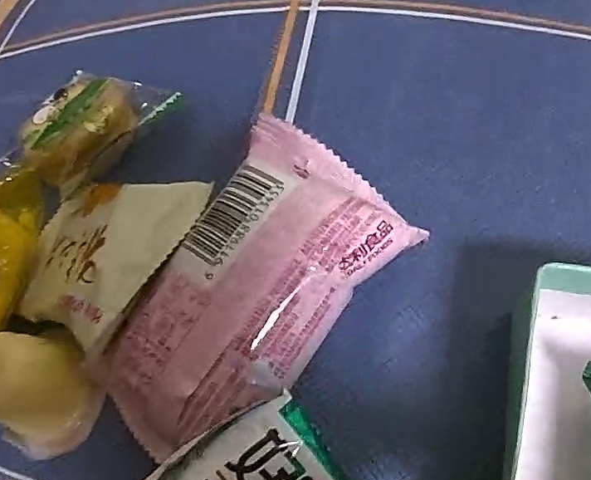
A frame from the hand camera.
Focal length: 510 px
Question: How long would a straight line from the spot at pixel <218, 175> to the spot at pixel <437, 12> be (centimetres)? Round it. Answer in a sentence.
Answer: The distance of the spot at pixel <218, 175> from the spot at pixel <437, 12> is about 13 cm.

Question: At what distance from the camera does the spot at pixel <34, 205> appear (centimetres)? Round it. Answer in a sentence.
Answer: The estimated depth of the spot at pixel <34, 205> from the camera is 17 cm.

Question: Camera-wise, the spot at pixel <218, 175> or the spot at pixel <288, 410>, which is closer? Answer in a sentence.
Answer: When the spot at pixel <218, 175> and the spot at pixel <288, 410> are compared by distance to the camera, the closer is the spot at pixel <288, 410>.

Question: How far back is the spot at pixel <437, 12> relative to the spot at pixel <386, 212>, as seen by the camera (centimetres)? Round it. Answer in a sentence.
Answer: Taking the spot at pixel <386, 212> as the reference, the spot at pixel <437, 12> is farther away by 7 cm.

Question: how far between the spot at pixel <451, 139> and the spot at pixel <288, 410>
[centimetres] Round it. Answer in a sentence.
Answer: Measured point to point, the spot at pixel <451, 139> and the spot at pixel <288, 410> are 12 cm apart.

